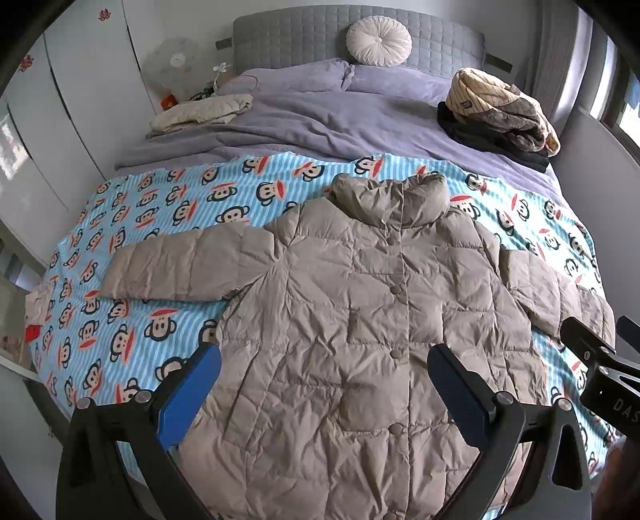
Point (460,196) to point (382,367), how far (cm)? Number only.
42.5
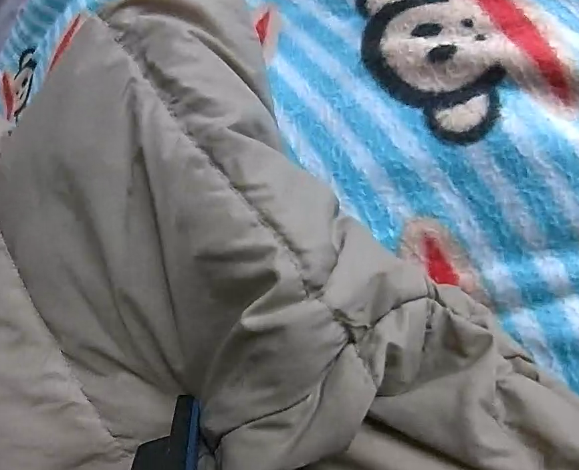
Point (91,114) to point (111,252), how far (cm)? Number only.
5.0
